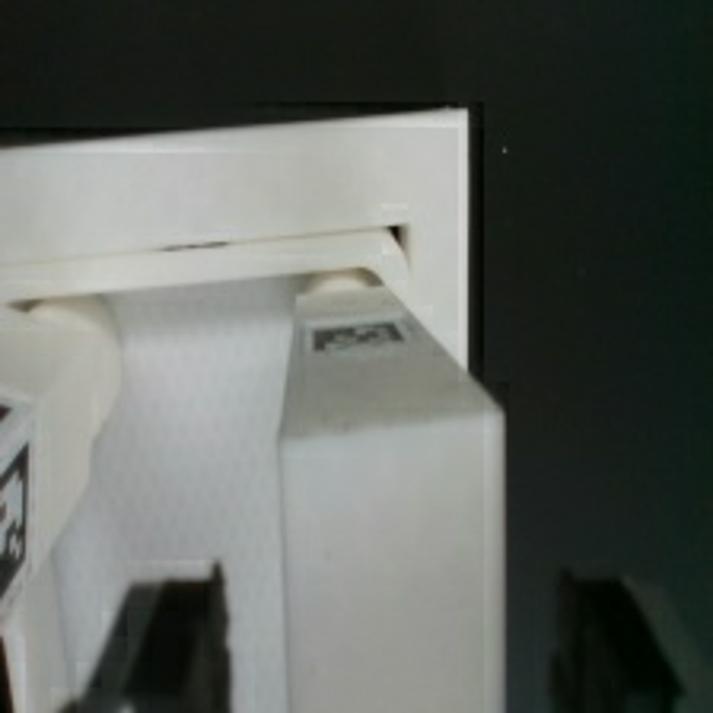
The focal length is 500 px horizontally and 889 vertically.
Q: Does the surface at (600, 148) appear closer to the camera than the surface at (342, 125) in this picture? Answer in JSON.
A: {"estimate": false}
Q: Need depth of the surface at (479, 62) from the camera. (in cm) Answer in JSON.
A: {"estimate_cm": 19.8}
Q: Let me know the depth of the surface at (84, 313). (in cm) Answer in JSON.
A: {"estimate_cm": 18.0}
